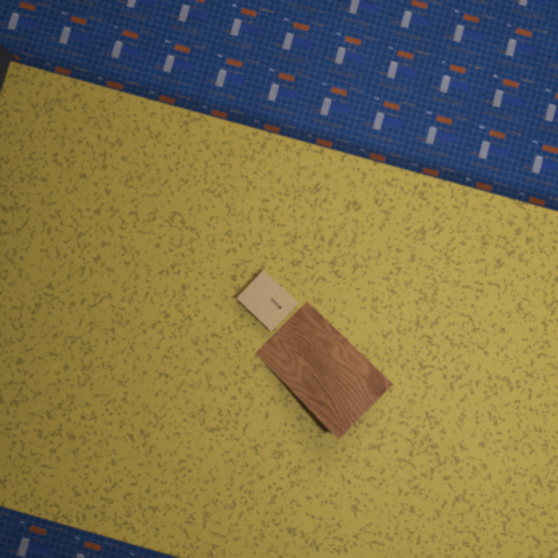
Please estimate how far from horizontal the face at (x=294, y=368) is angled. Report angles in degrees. 19
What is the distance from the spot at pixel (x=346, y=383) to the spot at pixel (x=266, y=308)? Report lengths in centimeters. 16.8
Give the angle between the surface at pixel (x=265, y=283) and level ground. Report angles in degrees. 0
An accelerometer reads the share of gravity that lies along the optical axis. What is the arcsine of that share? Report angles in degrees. 86
